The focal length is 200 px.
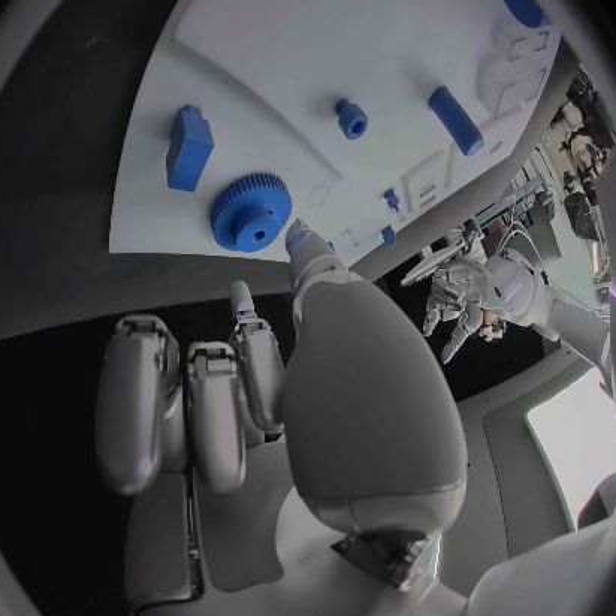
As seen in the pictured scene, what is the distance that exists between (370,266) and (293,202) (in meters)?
0.398

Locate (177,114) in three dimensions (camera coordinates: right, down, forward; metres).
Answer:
(-0.055, -0.069, 0.062)

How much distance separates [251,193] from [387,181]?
0.499 ft

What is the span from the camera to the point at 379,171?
169 mm

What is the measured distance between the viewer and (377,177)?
17.7cm

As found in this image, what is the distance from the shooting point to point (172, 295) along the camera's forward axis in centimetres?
18.9

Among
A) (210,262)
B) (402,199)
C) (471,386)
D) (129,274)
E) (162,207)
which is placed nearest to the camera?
(162,207)

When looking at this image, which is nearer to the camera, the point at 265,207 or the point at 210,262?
the point at 265,207

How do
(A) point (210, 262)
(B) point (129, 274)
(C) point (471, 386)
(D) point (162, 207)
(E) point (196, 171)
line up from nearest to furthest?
(E) point (196, 171)
(D) point (162, 207)
(B) point (129, 274)
(A) point (210, 262)
(C) point (471, 386)

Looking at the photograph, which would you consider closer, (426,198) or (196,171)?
(196,171)

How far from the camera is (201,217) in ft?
0.403

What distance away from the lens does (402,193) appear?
0.748 feet

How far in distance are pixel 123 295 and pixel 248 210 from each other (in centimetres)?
14.1

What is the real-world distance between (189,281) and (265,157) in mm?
136

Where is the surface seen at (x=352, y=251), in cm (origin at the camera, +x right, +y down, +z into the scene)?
(7.6, -7.8, 34.0)

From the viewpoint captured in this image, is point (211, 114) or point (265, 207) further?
point (265, 207)

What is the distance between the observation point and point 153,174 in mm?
78

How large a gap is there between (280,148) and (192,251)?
96 mm

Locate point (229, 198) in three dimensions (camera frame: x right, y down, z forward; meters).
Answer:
(-0.046, -0.054, 0.110)

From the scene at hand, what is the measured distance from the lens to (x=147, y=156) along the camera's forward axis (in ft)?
0.224

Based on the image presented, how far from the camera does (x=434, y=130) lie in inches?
5.38

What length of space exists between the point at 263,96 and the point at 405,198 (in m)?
0.233

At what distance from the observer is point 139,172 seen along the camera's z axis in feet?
0.236
